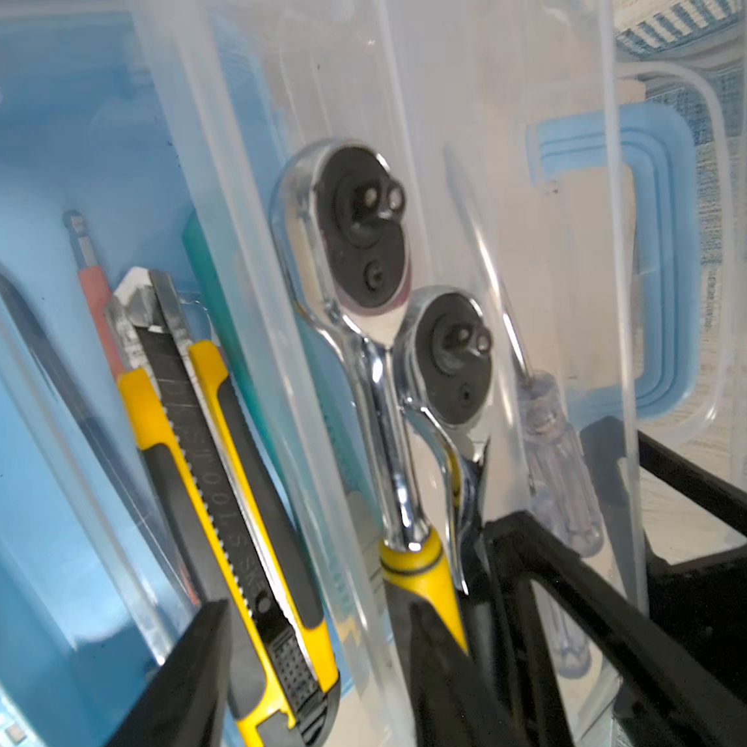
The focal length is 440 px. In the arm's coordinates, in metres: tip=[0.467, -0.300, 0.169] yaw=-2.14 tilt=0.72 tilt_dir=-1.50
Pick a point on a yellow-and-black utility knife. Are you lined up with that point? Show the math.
Yellow-and-black utility knife: at (239, 541)
Spot straight below the gripper: (225, 551)
Offset right in the picture ≈ 0.005 m
Offset up in the picture ≈ 0.002 m
Picture right, in the arm's axes = (cos(yaw), sin(yaw)) = (cos(-2.14), sin(-2.14)) = (-0.539, -0.842)
Picture up, in the arm's axes = (-sin(yaw), cos(yaw)) = (0.842, -0.539)
Move = offset right × picture right + offset up × picture up = 0.005 × (-0.539, -0.842) + 0.002 × (0.842, -0.539) = (-0.001, -0.005) m
Target = tip + move = (0.467, -0.300) + (-0.001, -0.005) = (0.466, -0.305) m
Length of the move = √((-0.001)² + (-0.005)²) = 0.005 m
Lined up (within 0.02 m)? 0.005 < 0.02, so yes
